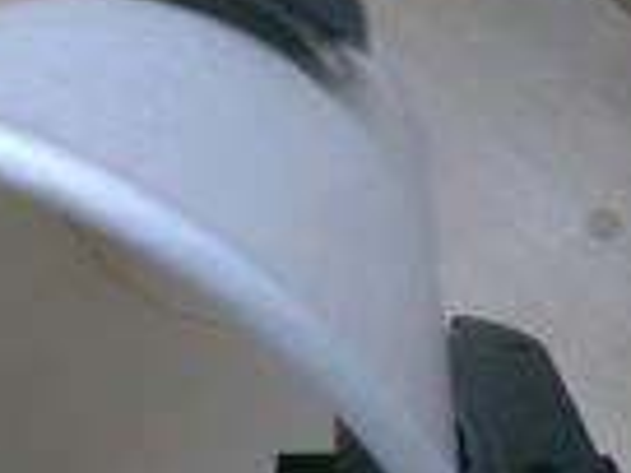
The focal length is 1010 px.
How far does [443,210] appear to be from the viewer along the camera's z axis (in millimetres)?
204

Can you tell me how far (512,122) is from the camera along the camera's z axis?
0.688ft

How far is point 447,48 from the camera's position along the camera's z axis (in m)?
0.225

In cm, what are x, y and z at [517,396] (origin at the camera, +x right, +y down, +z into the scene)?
(1.8, 1.4, 8.7)

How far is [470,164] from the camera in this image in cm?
20.8

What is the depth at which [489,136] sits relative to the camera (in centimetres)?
21.0

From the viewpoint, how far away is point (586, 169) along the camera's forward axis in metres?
0.199

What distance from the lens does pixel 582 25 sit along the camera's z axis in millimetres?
217

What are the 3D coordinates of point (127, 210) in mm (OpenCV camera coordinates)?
(-10, -1, 56)

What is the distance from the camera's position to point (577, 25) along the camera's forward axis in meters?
0.217

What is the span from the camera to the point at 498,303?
19.1 centimetres

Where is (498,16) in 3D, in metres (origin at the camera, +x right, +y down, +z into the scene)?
(0.040, -0.048, 0.225)
